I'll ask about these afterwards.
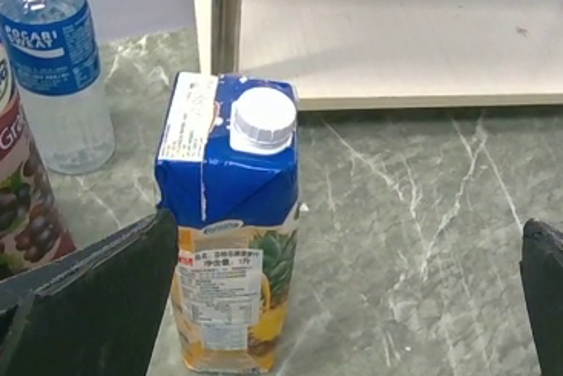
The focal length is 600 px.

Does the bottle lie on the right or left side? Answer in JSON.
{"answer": "left"}
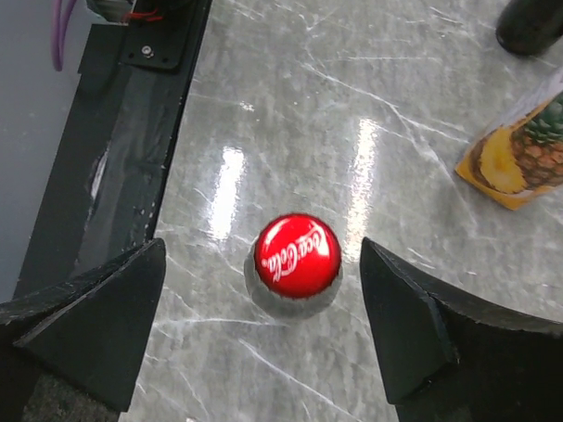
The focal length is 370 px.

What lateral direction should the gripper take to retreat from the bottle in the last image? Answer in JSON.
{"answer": "left"}
